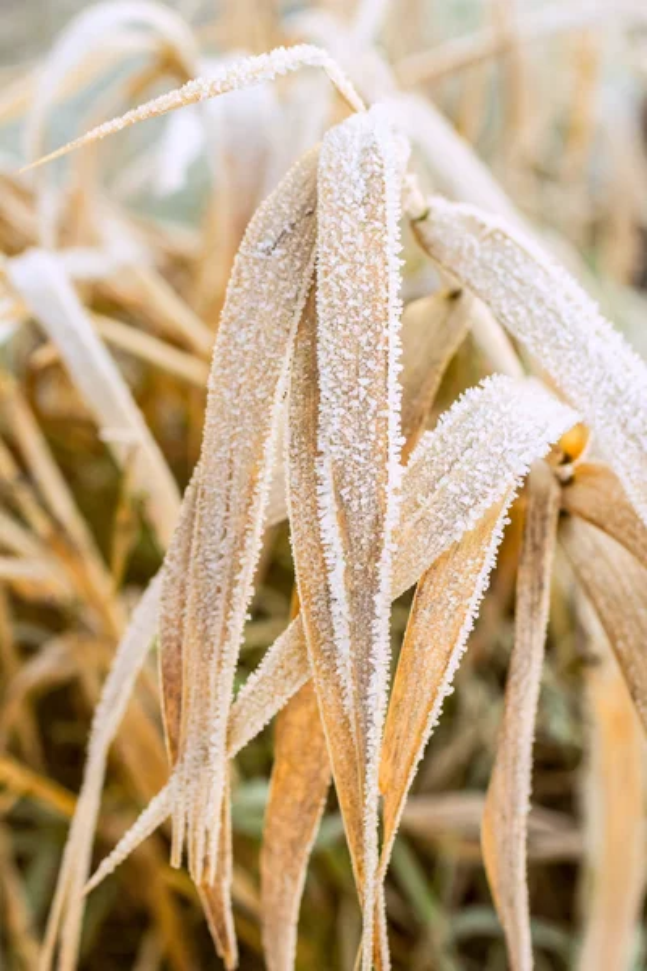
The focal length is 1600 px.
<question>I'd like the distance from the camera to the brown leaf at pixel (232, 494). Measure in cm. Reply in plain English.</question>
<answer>Approximately 35.2 centimetres.</answer>
